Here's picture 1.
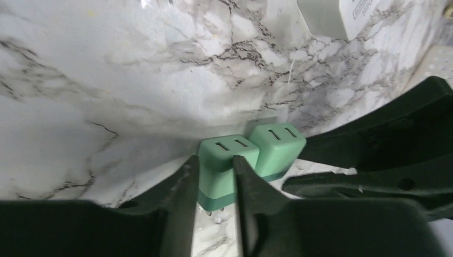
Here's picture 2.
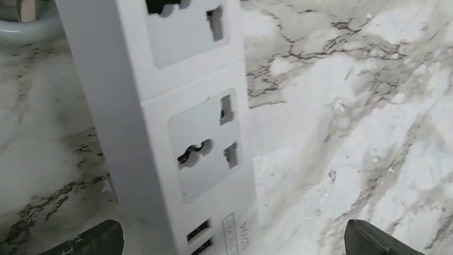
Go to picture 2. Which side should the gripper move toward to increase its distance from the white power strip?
Right.
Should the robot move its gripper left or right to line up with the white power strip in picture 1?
Right.
